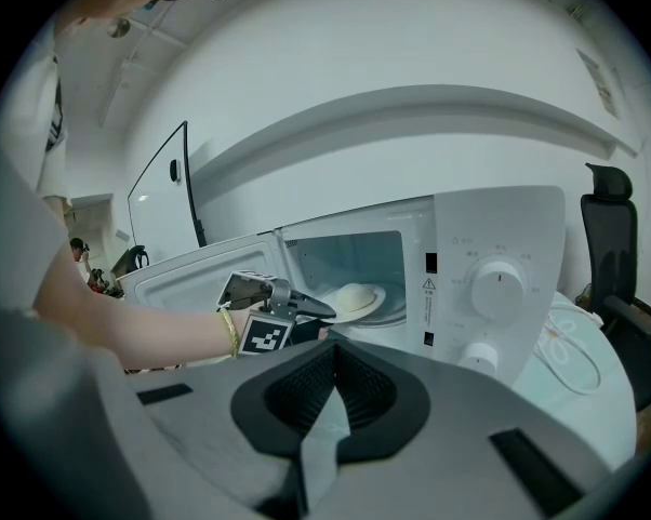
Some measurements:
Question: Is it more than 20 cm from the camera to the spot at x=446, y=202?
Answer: No.

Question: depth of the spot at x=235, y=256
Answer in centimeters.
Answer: 31.9

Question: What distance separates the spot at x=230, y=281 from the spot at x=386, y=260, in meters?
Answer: 0.412

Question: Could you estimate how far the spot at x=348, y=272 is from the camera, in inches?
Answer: 21.4

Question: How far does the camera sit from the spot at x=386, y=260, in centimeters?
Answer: 47.7

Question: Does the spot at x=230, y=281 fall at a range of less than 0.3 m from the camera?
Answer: Yes.

